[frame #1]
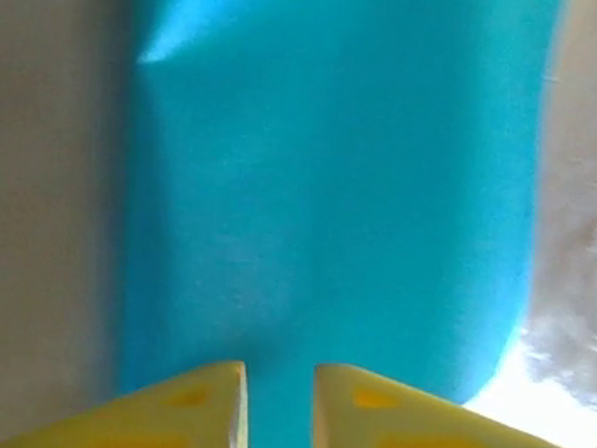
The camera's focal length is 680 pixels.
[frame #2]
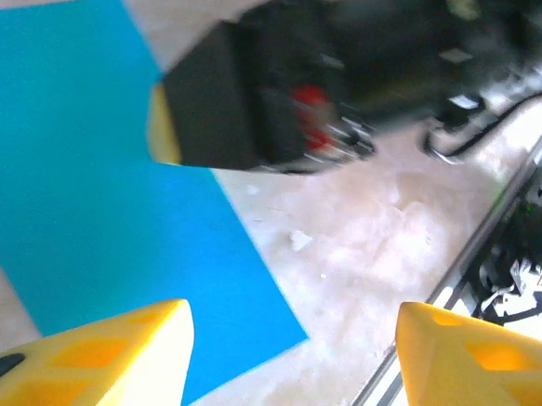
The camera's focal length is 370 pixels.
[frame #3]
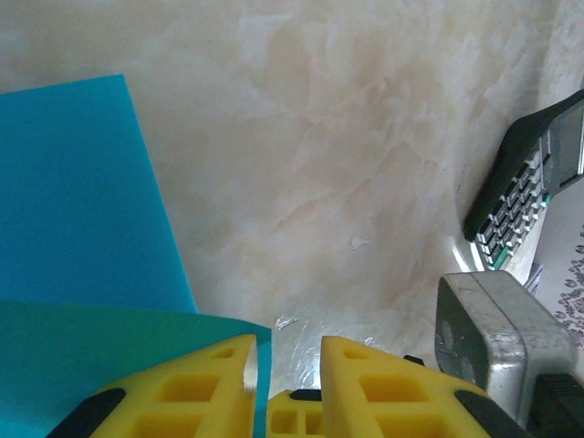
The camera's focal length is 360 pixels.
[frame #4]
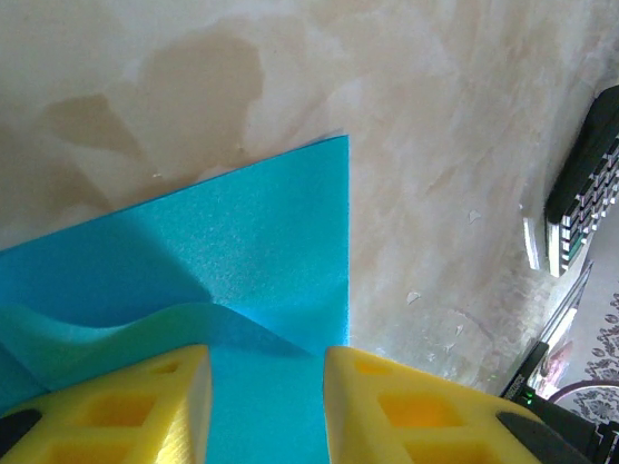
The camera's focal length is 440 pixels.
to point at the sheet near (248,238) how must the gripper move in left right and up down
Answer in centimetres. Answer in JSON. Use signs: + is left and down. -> {"left_cm": 0.4, "down_cm": -2.6}
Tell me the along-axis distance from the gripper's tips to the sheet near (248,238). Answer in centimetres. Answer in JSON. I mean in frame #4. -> {"estimate_cm": 0.9}
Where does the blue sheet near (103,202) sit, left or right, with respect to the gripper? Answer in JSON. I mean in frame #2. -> {"estimate": "left"}
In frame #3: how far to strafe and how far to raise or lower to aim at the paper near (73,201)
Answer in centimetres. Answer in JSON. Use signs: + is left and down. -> {"left_cm": 4.9, "down_cm": -4.1}
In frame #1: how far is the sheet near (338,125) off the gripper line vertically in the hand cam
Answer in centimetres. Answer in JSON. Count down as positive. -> {"down_cm": -2.8}
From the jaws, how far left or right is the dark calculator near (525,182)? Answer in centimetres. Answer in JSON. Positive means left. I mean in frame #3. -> {"left_cm": -18.2}
